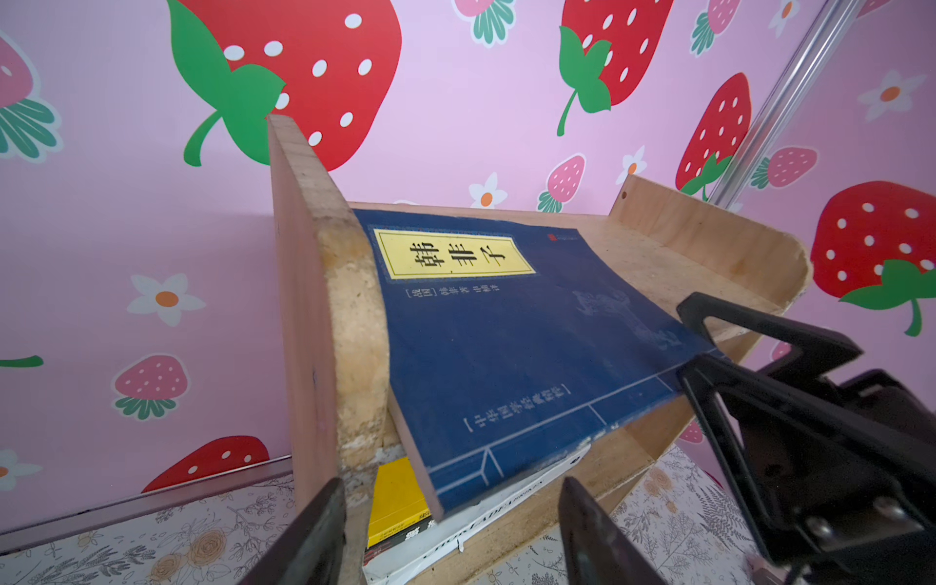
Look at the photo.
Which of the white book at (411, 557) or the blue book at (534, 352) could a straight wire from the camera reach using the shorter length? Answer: The blue book
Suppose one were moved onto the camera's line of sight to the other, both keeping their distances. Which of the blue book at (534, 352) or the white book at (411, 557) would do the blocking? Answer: The blue book
